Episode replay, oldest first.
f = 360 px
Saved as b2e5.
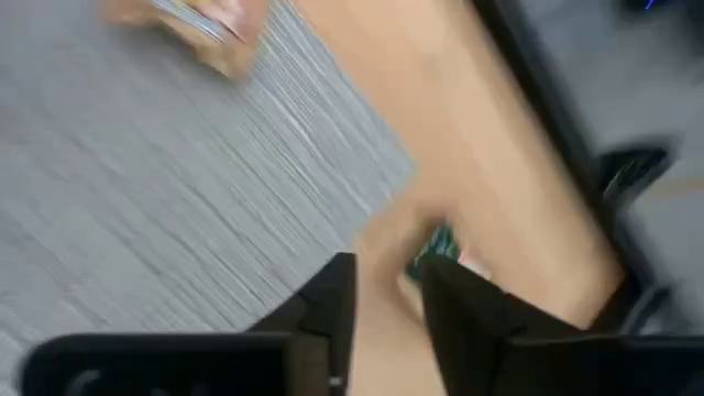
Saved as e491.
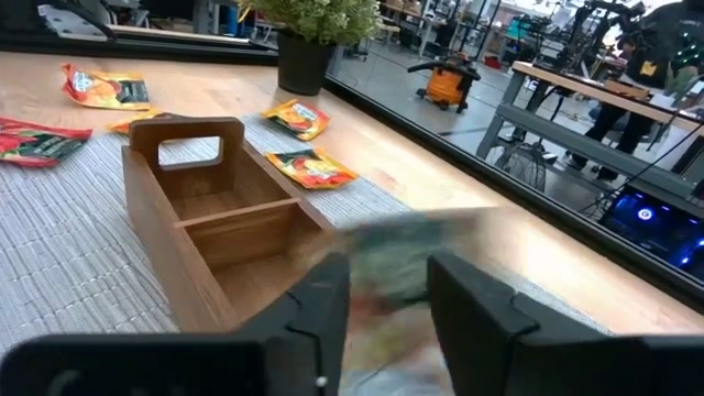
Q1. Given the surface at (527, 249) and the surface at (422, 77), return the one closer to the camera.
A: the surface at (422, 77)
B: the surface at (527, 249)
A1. B: the surface at (527, 249)

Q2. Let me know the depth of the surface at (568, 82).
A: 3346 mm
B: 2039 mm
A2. B: 2039 mm

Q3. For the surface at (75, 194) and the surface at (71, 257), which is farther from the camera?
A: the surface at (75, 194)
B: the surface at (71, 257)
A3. A: the surface at (75, 194)

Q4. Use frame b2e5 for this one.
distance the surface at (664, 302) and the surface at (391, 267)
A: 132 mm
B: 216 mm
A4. B: 216 mm

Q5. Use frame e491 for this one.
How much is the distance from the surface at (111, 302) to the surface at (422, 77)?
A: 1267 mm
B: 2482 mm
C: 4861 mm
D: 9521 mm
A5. C: 4861 mm

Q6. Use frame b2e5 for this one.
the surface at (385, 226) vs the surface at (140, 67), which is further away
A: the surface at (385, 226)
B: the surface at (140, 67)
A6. A: the surface at (385, 226)

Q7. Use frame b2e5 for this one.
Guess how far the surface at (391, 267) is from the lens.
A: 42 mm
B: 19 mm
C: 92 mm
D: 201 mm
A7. D: 201 mm

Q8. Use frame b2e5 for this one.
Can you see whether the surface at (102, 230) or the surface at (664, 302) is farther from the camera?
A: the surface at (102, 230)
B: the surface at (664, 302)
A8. B: the surface at (664, 302)

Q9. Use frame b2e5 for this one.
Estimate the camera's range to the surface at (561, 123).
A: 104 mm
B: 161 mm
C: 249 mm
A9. C: 249 mm

